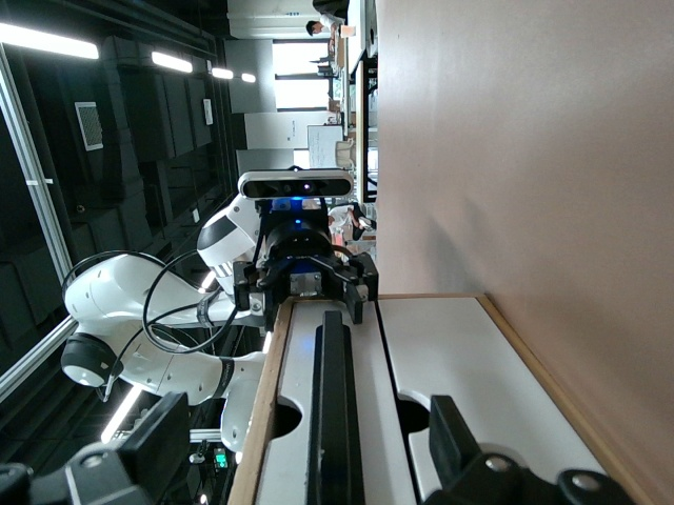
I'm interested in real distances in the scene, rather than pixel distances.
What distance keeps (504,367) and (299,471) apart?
165mm

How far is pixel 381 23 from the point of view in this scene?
3.792 feet

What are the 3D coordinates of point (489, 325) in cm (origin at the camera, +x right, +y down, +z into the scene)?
(12.9, 6.2, 35.1)

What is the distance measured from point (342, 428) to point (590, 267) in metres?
0.17

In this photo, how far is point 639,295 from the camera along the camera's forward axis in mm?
203

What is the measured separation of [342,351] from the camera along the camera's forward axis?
0.848ft

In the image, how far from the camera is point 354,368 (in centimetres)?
29.6

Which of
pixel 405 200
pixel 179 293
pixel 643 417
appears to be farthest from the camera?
pixel 405 200

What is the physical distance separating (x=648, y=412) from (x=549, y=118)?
0.636 feet

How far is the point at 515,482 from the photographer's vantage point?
3.87 inches

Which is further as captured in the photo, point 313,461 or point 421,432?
point 421,432

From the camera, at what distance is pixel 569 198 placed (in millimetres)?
264

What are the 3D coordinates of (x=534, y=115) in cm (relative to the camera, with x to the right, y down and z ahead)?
(14.7, -10.5, 30.5)

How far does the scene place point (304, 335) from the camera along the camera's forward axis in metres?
0.34

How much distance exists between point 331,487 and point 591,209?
0.21 metres

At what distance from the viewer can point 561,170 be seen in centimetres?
27.1

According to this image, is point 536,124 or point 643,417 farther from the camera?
point 536,124

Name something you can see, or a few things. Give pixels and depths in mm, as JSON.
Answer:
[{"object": "handle", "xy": [335, 409], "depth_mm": 207}]
